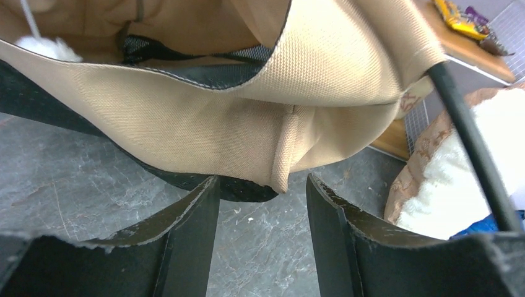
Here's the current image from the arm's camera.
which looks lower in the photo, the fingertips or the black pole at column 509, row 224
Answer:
the black pole at column 509, row 224
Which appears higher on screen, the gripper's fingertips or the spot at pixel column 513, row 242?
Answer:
the gripper's fingertips
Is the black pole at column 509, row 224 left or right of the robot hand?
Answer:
right
